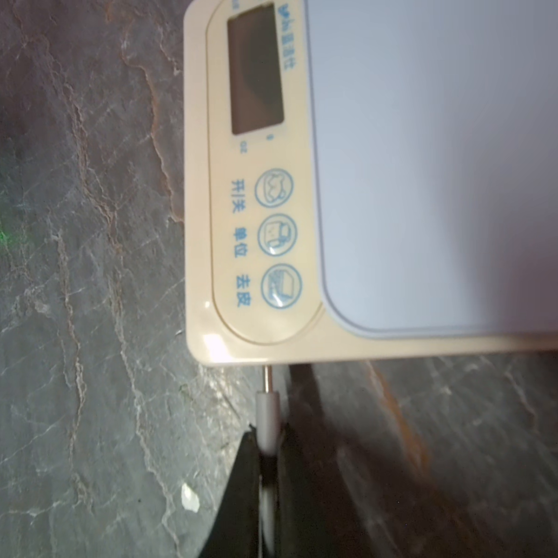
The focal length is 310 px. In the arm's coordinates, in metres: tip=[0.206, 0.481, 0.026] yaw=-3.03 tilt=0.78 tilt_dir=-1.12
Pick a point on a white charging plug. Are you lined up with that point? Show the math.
White charging plug: pixel (268, 409)
Where the gripper would land if lowered straight down: (270, 444)
Gap right in the picture ≈ 0.004 m
Gap up in the picture ≈ 0.013 m
Picture right, in the arm's axes = (cos(yaw), sin(yaw)) = (cos(-3.03), sin(-3.03)) = (-0.994, -0.111)
Picture up, in the arm's axes = (-sin(yaw), cos(yaw)) = (0.111, -0.994)
Move = gap right × picture right + gap up × picture up = 0.004 × (-0.994, -0.111) + 0.013 × (0.111, -0.994) = (-0.003, -0.013) m
Target = tip + move = (0.206, 0.481) + (-0.003, -0.013) = (0.203, 0.468) m
Distance to move = √((-0.003)² + (-0.013)²) = 0.013 m
Lined up (within 0.02 m)? 0.013 < 0.02, so yes
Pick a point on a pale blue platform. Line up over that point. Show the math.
Pale blue platform: pixel (495, 169)
Where the gripper would land if lowered straight down: (270, 444)
Gap right in the picture ≈ 0.063 m
Gap up in the picture ≈ 0.064 m
Picture right, in the arm's axes = (cos(yaw), sin(yaw)) = (cos(-3.03), sin(-3.03)) = (-0.994, -0.111)
Picture up, in the arm's axes = (-sin(yaw), cos(yaw)) = (0.111, -0.994)
Move = gap right × picture right + gap up × picture up = 0.063 × (-0.994, -0.111) + 0.064 × (0.111, -0.994) = (-0.056, -0.071) m
Target = tip + move = (0.206, 0.481) + (-0.056, -0.071) = (0.150, 0.410) m
Distance to move = √((-0.056)² + (-0.071)²) = 0.090 m
Already lined up (within 0.02 m)? 0.090 ≥ 0.02, so no
